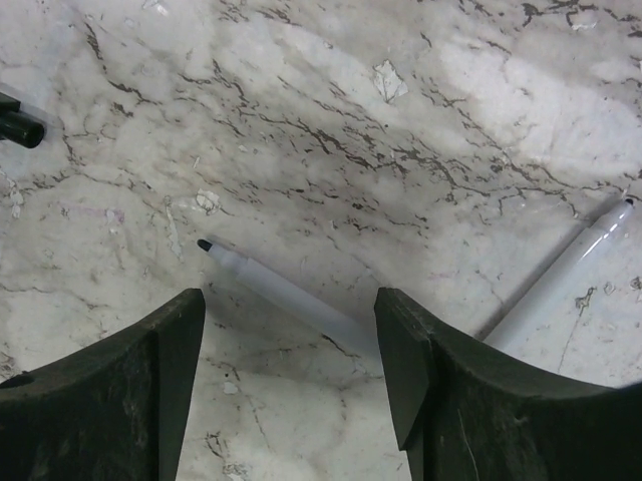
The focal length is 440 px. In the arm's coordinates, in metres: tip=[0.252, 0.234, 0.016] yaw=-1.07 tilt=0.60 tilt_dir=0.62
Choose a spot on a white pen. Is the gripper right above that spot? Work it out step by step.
White pen: pixel (276, 289)
Spot straight below the gripper: (292, 293)
Gap right in the image ≈ -0.006 m
Gap up in the image ≈ 0.001 m
Image right, in the arm's axes = (cos(yaw), sin(yaw)) = (cos(-1.07), sin(-1.07)) = (0.480, -0.877)
Image up, in the arm's axes = (-sin(yaw), cos(yaw)) = (0.877, 0.480)
Move = gap right × image right + gap up × image up = -0.006 × (0.480, -0.877) + 0.001 × (0.877, 0.480) = (-0.002, 0.006) m
New position = tip + move = (0.252, 0.234) + (-0.002, 0.006) = (0.250, 0.240) m
Distance to move = √((-0.002)² + 0.006²) = 0.006 m
Lined up (within 0.02 m)? 0.006 < 0.02, so yes
